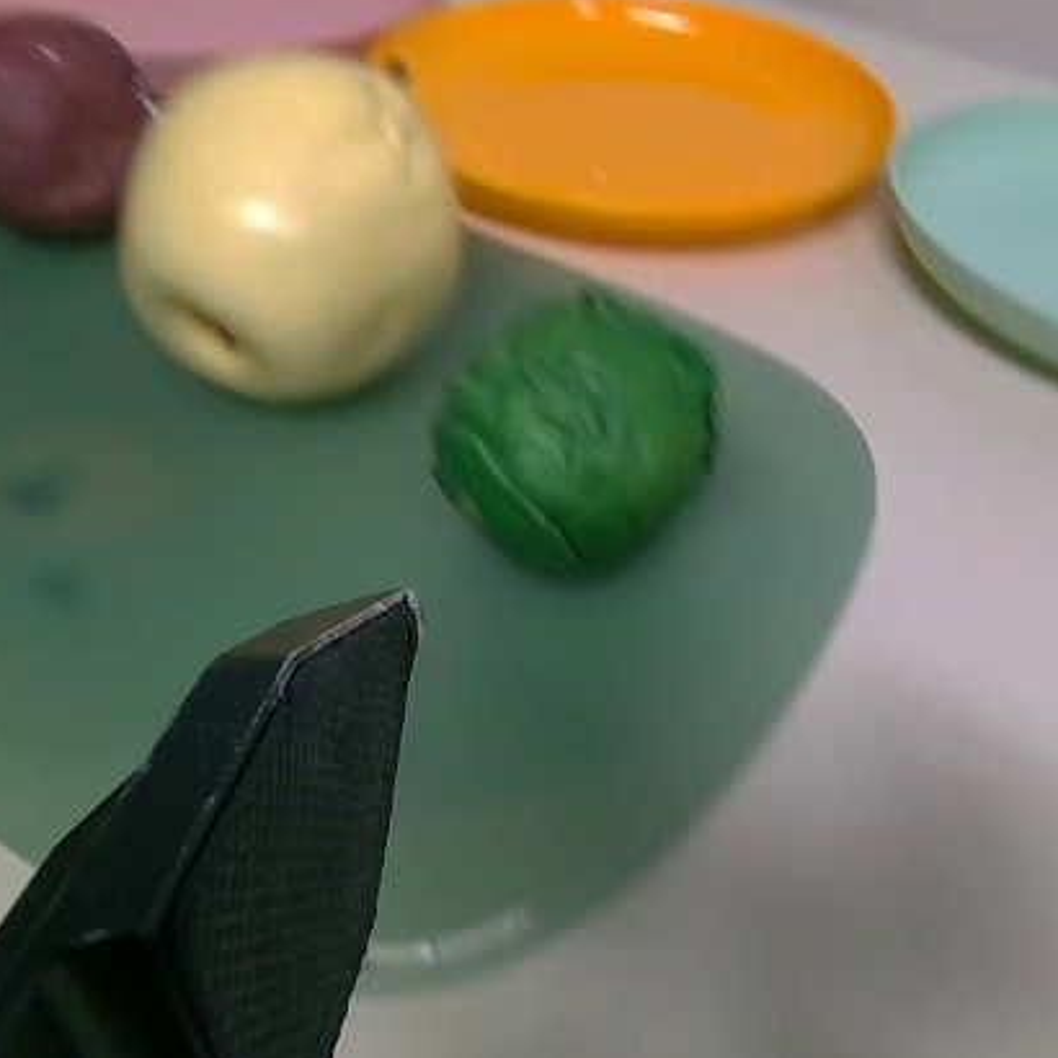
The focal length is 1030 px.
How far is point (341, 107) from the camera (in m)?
0.218
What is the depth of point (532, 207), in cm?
31.9
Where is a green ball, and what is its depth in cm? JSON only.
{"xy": [576, 429], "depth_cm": 19.2}
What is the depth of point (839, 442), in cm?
26.5
